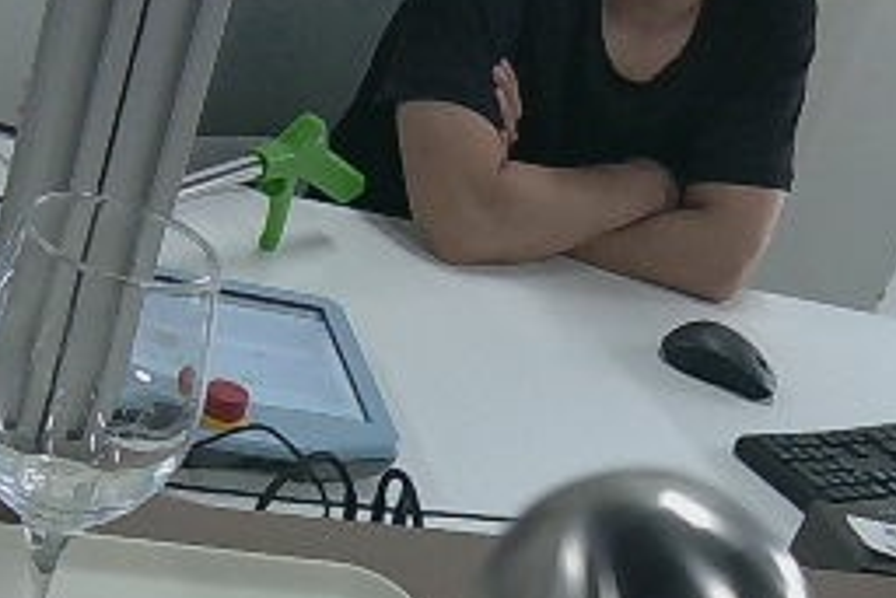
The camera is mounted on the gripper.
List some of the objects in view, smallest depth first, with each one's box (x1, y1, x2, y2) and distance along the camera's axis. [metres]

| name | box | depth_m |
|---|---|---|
| green clamp | [252, 115, 364, 252] | 1.282 |
| black computer mouse | [662, 318, 777, 402] | 1.432 |

